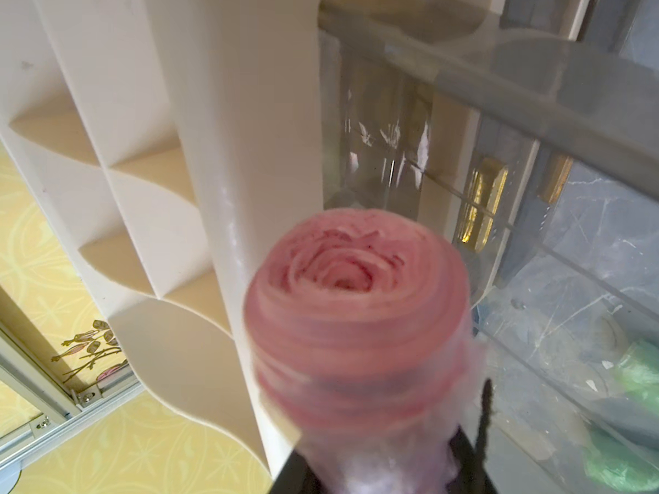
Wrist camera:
| shallower of point 243,483 and point 133,337 | point 133,337 |
| Euclidean point 632,268–point 133,337 | 337 millimetres |
| point 82,265 to point 27,151 depth separation | 42 millimetres |
| distance camera to point 632,268 | 246 millimetres |
| closest to lens, point 33,365 or point 207,54 | point 207,54 |
